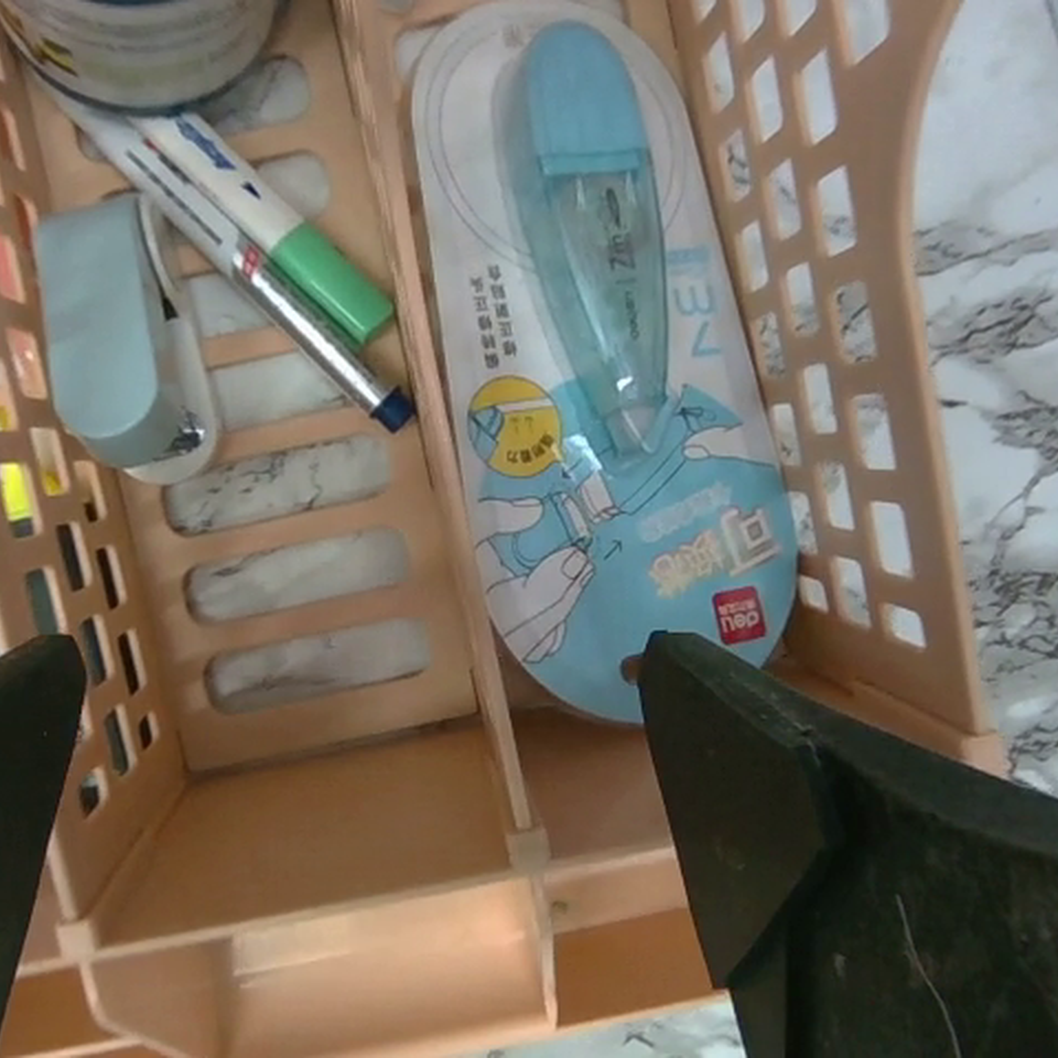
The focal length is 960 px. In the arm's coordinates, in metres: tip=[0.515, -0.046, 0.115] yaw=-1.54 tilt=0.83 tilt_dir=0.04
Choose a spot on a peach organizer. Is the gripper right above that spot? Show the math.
Peach organizer: pixel (362, 876)
Where the gripper would land: (382, 589)
Offset right in the picture ~ -0.001 m
Offset up in the picture ~ -0.045 m
Picture right, in the arm's axes = (cos(yaw), sin(yaw)) = (cos(-1.54), sin(-1.54)) = (0.031, -1.000)
Picture up, in the arm's axes = (-sin(yaw), cos(yaw)) = (1.000, 0.031)
Move = offset right * picture right + offset up * picture up = -0.001 * (0.031, -1.000) + (-0.045) * (1.000, 0.031) = (-0.045, 0.000) m
Target = tip + move = (0.515, -0.046) + (-0.045, 0.000) = (0.470, -0.046) m
Length of the move = sqrt((-0.045)**2 + 0.000**2) = 0.045 m
Lined up (within 0.02 m)? 0.045 >= 0.02, so no
